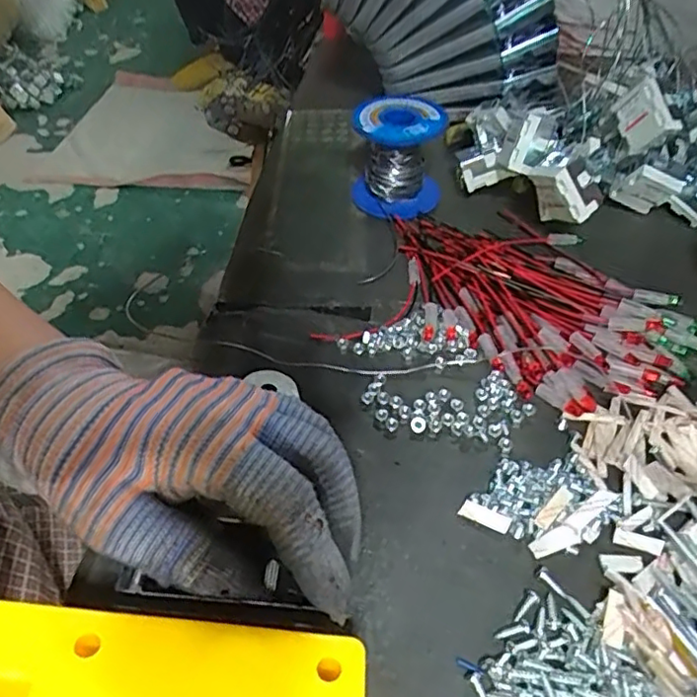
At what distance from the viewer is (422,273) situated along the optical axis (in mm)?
385

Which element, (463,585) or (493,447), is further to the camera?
(493,447)

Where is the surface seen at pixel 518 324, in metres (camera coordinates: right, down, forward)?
(0.095, -0.014, 0.342)

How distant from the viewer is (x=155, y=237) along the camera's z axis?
65.94 inches

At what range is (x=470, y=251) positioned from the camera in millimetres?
383

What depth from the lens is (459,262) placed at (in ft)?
1.239

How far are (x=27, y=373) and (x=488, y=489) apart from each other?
0.654ft

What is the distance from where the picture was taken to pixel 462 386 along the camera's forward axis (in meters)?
0.323

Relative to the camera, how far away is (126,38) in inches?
95.99

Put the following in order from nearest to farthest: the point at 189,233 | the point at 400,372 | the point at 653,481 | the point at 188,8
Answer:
the point at 653,481 < the point at 400,372 < the point at 188,8 < the point at 189,233

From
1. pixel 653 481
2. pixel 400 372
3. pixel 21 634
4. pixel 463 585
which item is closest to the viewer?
pixel 21 634

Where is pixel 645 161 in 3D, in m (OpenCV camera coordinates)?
(0.198, -0.125, 0.409)

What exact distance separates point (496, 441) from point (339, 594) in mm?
126

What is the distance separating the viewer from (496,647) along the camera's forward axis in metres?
0.236

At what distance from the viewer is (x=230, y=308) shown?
0.370 meters

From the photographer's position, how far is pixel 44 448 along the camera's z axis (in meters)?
0.216

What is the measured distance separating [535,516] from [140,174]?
1.874 metres

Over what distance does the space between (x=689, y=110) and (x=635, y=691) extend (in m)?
0.375

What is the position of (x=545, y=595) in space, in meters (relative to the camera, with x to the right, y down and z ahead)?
(0.081, 0.102, 0.252)

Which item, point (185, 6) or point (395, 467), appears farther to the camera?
point (185, 6)

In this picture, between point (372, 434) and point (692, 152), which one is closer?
point (372, 434)

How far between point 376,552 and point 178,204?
165.1 cm

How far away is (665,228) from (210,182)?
5.105ft
